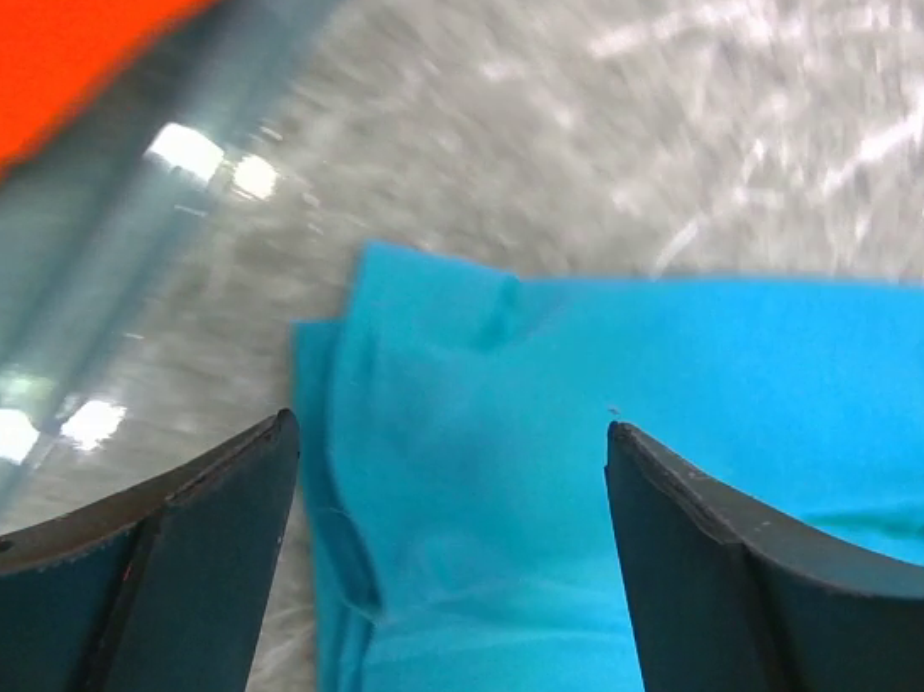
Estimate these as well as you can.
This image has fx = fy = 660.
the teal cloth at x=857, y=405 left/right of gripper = right
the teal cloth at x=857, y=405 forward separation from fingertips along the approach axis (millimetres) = 94
